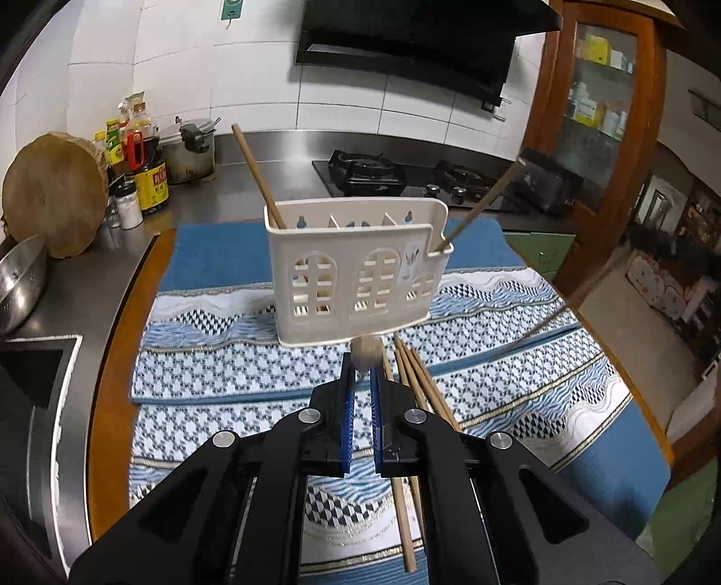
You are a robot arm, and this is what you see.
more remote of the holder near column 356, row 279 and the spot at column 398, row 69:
The spot at column 398, row 69
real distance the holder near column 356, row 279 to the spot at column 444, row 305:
17.5 centimeters
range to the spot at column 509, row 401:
27.4 centimeters
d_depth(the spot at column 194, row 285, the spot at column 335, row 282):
8.9 centimeters
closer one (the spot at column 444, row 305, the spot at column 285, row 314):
The spot at column 285, row 314
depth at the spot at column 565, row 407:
26.6 centimeters
